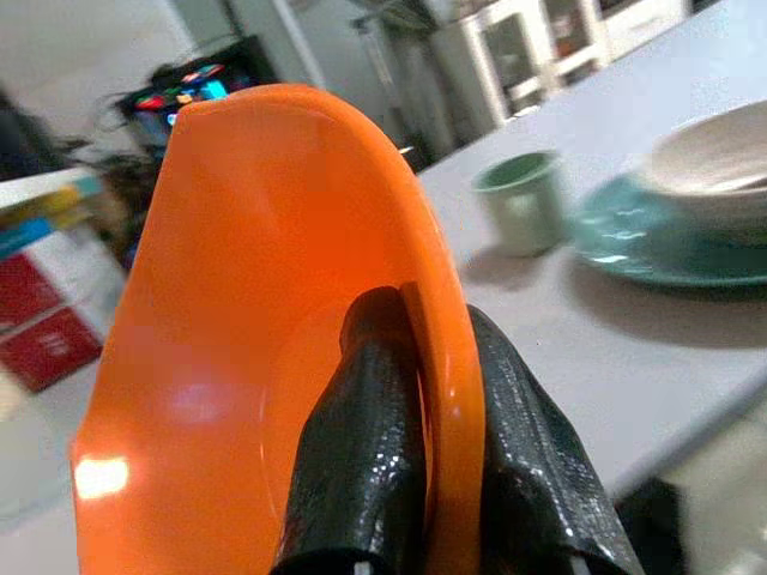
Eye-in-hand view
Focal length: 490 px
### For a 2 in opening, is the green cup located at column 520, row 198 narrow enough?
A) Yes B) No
B

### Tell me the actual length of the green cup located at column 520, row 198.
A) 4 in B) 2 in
A

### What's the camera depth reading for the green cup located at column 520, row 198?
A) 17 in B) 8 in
A

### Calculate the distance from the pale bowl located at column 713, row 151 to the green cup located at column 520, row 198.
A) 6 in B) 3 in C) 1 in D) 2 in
A

